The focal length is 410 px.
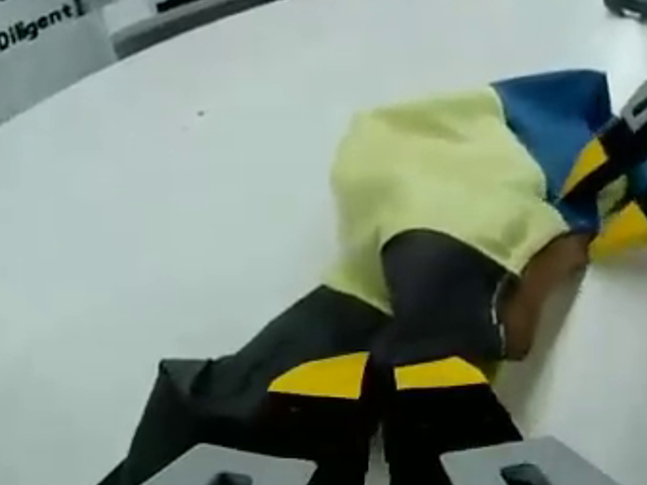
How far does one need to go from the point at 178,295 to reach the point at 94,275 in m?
0.086

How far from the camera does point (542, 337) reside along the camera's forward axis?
181mm

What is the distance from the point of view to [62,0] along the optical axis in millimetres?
1734

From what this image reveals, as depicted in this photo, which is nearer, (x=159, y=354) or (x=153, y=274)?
(x=159, y=354)

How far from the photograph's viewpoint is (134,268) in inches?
10.91

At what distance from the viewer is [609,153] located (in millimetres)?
201

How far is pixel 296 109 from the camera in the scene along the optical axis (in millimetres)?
422

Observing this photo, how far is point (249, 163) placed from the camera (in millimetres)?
353

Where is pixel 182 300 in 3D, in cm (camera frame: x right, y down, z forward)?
(-9.0, 3.9, 24.7)

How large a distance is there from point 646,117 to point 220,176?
33.1 cm

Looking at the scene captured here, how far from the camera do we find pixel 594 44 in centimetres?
45.0

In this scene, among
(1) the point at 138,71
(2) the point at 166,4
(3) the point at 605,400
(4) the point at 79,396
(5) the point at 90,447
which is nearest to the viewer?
(3) the point at 605,400

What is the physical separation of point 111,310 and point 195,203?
116 millimetres

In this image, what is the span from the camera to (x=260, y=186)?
323 millimetres

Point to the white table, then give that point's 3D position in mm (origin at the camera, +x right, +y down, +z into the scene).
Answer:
(130,226), at (-164, -8, 317)

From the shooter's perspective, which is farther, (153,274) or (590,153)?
(153,274)

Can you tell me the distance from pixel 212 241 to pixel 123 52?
2.361 meters

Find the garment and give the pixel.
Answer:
(445, 168)

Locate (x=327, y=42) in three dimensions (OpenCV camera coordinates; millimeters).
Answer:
(1, -321, 601)
